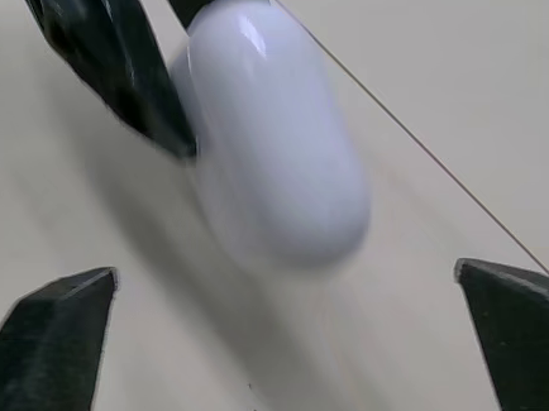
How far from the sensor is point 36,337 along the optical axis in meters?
0.065

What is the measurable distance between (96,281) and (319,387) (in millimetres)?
105

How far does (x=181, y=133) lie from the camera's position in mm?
113

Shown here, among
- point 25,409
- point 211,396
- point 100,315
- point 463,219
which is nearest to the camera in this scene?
point 25,409

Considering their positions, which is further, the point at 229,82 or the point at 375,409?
the point at 375,409

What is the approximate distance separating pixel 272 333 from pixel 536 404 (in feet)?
0.365

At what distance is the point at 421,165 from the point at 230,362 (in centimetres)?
15.3

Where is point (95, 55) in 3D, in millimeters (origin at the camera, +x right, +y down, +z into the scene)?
(-41, -34, 111)

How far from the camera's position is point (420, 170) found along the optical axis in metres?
0.260

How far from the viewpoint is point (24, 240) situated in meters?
0.177

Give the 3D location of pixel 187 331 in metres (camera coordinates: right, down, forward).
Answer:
(-0.030, 0.044, 0.170)

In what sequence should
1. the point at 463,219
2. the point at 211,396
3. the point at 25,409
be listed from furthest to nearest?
1. the point at 463,219
2. the point at 211,396
3. the point at 25,409

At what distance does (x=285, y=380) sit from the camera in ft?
0.552

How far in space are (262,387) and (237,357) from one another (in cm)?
1.3

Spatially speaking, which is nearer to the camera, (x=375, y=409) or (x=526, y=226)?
(x=375, y=409)

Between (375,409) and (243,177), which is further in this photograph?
(375,409)

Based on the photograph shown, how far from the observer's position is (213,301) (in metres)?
0.180

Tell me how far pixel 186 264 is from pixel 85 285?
10.3 cm

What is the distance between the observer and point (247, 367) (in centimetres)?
16.8

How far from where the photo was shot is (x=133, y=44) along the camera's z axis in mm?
110

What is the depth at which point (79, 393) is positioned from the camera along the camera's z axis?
3.09 inches

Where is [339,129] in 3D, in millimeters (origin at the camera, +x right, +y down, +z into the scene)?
(14, -16, 106)
